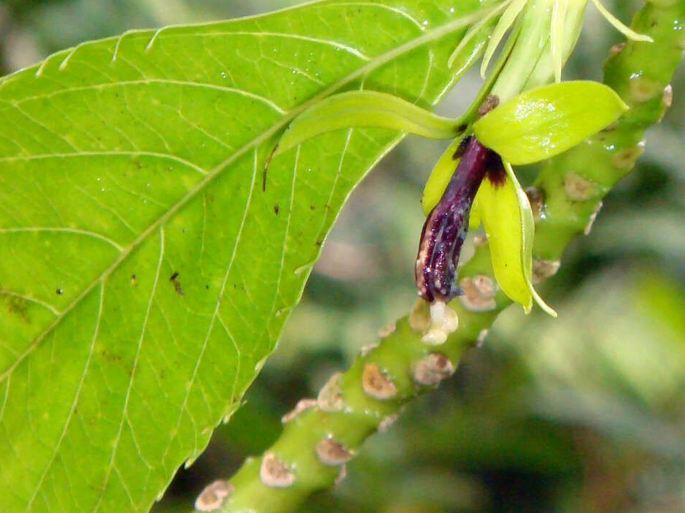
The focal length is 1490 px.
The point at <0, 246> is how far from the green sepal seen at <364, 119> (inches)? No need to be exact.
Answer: 3
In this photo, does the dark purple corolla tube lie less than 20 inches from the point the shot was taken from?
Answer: Yes
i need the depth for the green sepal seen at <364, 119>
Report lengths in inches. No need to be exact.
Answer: 9
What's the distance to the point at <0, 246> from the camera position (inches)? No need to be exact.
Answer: 10
